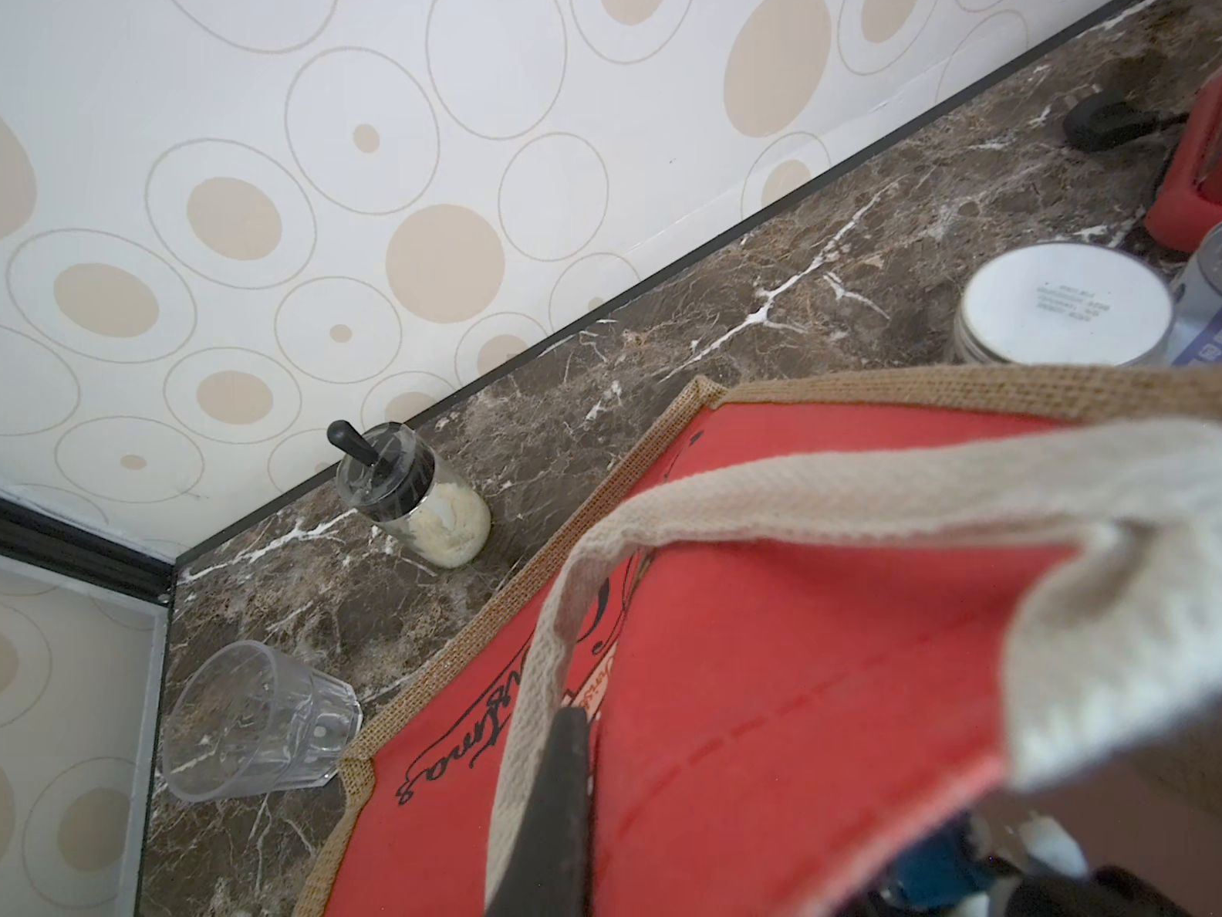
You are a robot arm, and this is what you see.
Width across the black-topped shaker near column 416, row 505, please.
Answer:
about 6.0 cm
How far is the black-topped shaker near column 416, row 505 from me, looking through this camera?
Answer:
about 35.4 cm
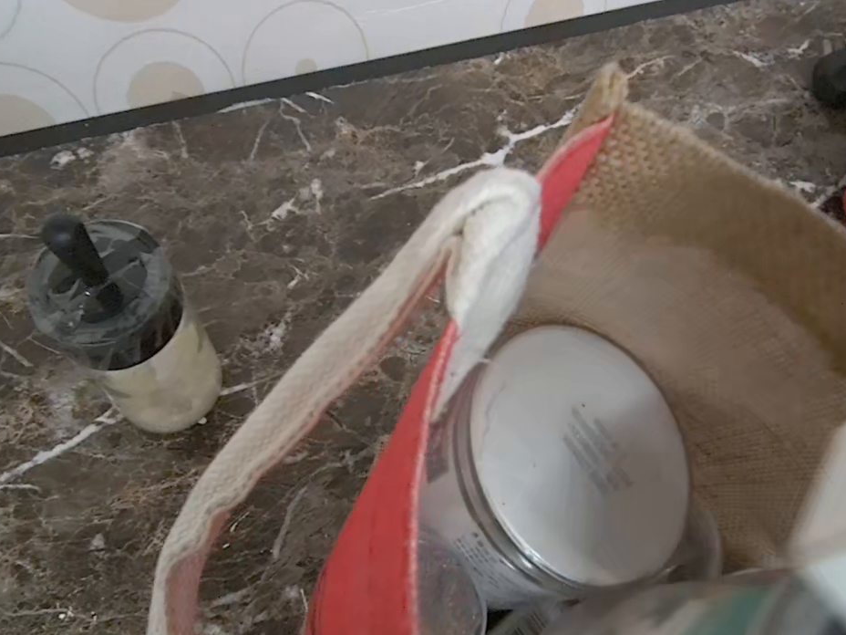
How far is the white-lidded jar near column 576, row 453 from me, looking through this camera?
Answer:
about 19.5 cm
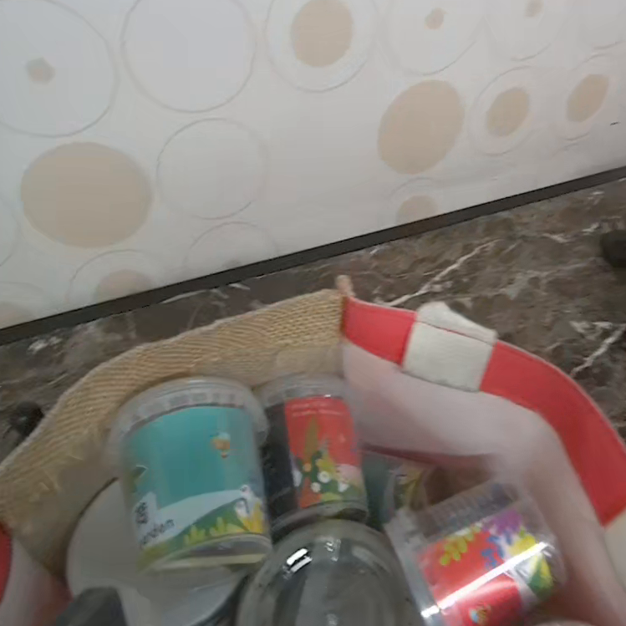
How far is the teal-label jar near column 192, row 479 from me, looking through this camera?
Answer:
about 22.3 cm
